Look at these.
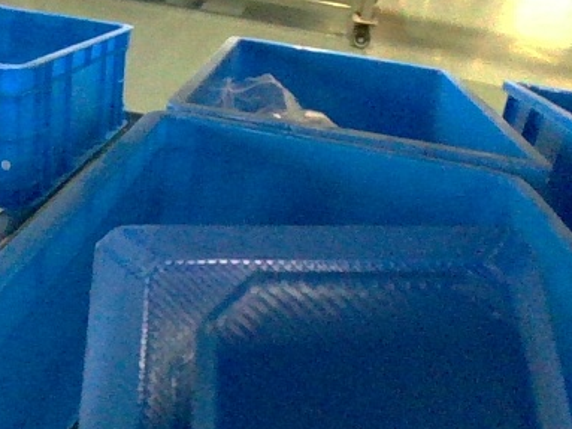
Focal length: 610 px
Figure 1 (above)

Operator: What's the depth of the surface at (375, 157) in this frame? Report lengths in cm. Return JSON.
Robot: {"estimate_cm": 53.2}
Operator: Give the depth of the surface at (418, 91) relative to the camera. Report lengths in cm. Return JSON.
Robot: {"estimate_cm": 95.3}
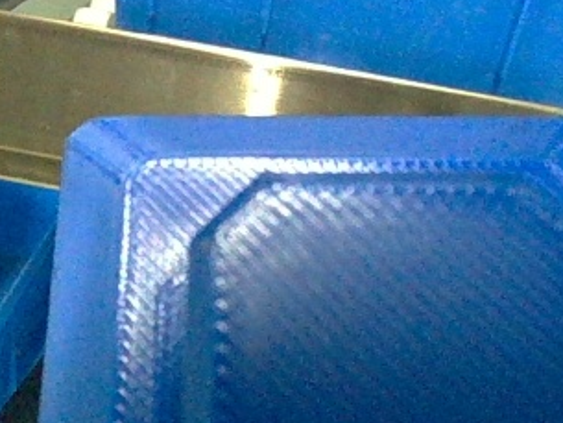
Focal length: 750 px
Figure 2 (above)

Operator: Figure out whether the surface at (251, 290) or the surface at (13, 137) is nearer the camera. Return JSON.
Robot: {"estimate": "surface at (251, 290)"}
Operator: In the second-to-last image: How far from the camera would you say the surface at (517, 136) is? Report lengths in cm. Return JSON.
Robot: {"estimate_cm": 63.4}
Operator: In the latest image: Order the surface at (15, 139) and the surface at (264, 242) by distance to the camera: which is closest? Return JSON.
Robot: {"estimate": "surface at (264, 242)"}
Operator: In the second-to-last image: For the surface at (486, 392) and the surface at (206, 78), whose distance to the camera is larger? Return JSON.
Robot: {"estimate": "surface at (206, 78)"}
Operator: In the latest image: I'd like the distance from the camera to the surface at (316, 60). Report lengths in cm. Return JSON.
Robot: {"estimate_cm": 40.8}
